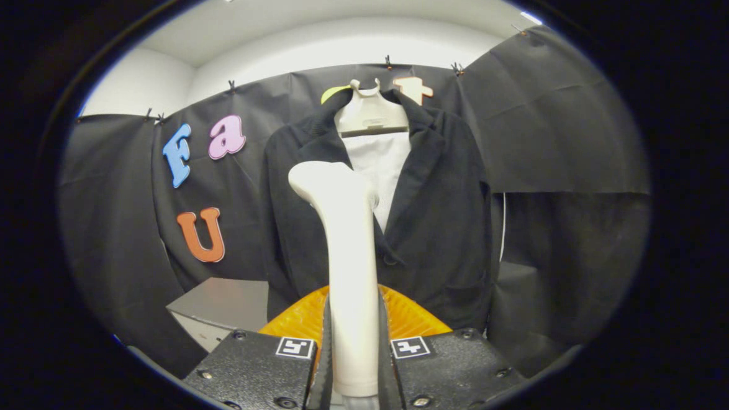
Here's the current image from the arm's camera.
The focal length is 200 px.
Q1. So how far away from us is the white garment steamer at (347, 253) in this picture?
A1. It's 11.9cm away.

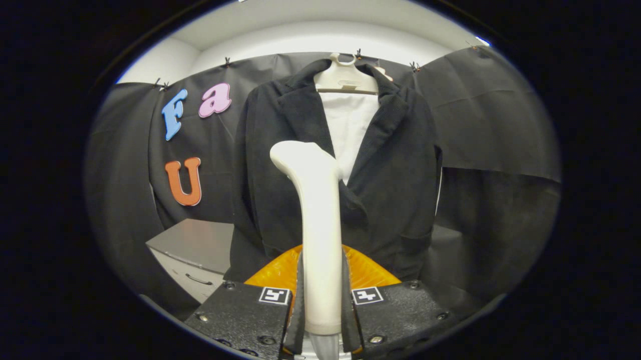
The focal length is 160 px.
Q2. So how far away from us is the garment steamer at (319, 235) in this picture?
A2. It's 11.2cm away.

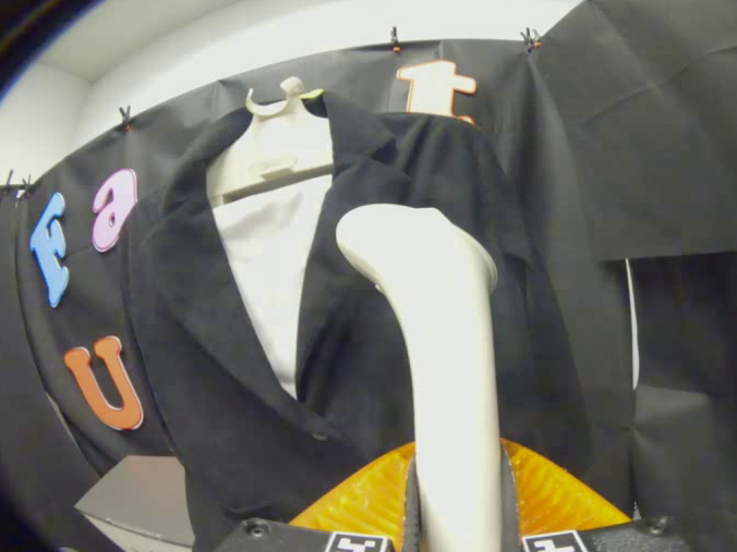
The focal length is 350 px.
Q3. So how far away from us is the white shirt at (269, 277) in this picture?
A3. It's 25.7cm away.

